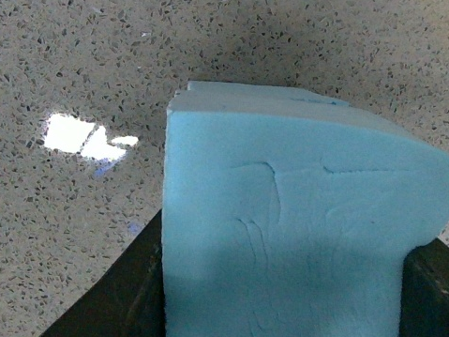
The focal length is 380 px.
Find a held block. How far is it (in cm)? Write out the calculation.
Location: (298, 233)
Edges: (162, 217), (444, 225)
Size in the image = √((444 − 162)² + (225 − 217)²) = 282 px
Real size ≈ 5.6 cm
Distance = focal length × real size / size in the image = 380 × 5.6 / 282 = 7.5 cm
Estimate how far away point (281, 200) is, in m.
0.070
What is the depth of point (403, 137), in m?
0.071
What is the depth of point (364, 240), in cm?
7.4
